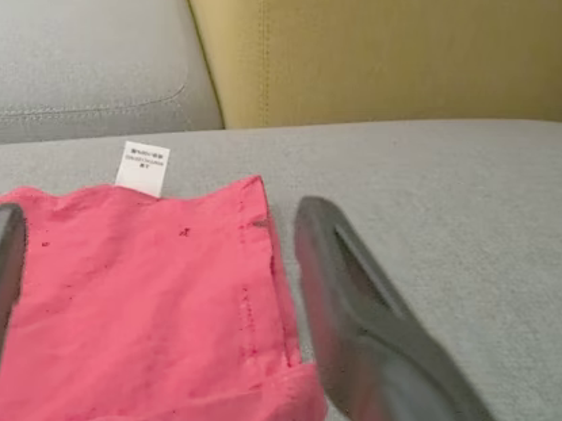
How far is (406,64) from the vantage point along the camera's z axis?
1.962 ft

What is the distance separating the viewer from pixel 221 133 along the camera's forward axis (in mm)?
483

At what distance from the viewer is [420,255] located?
340 mm

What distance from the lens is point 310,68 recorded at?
589mm

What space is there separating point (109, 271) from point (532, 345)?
0.18 m

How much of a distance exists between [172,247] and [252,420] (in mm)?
126

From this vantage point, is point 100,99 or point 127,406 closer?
point 127,406

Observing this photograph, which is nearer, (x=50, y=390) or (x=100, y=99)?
(x=50, y=390)

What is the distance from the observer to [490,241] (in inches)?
14.05

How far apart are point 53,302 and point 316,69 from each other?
371 mm

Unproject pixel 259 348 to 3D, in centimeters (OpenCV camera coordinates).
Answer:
(-0.9, 5.4, 26.7)

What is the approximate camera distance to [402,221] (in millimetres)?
368

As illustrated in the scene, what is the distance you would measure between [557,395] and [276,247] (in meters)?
0.13

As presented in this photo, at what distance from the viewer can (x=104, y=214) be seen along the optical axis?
336 mm

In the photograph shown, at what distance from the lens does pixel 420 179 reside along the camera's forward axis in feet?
1.36

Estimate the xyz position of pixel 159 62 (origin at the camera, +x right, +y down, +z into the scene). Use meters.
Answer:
(-0.130, -0.159, 0.702)

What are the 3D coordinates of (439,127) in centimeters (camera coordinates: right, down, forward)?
(11.2, -6.1, 51.3)

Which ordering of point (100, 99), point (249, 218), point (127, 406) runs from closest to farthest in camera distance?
point (127, 406), point (249, 218), point (100, 99)

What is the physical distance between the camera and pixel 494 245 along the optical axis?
0.35m

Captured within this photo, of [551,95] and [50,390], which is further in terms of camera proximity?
[551,95]

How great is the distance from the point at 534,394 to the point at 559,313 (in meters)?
0.05

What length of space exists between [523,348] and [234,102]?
429 mm

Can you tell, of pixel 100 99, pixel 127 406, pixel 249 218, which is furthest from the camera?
pixel 100 99
